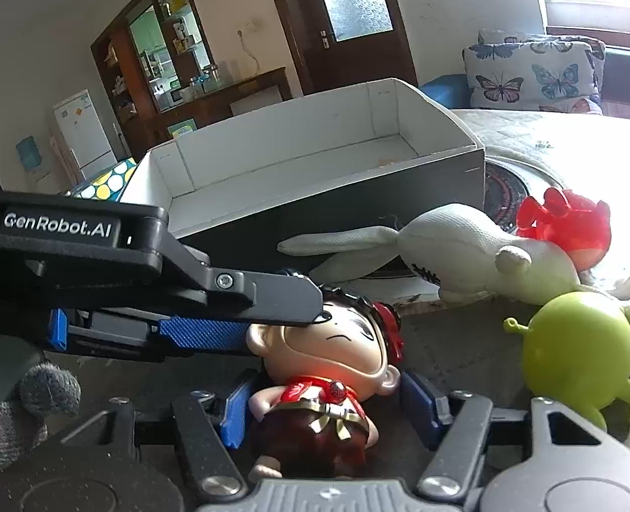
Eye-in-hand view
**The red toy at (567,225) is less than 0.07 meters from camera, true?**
no

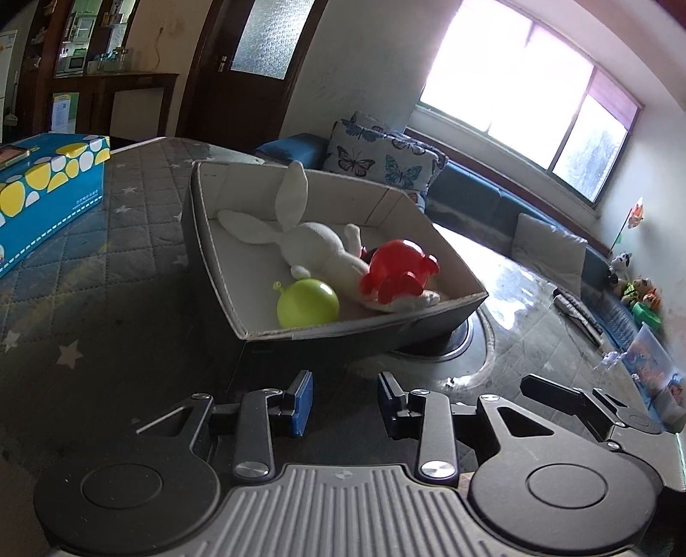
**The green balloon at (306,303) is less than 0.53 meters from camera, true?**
yes

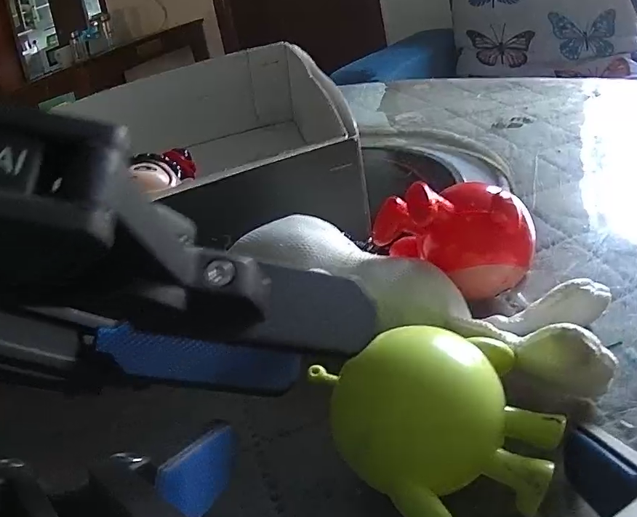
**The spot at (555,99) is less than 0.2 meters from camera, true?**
no

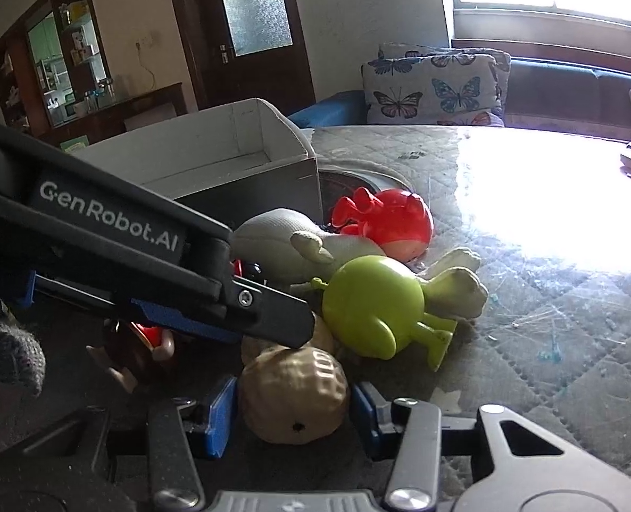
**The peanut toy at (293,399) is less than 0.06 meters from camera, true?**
no

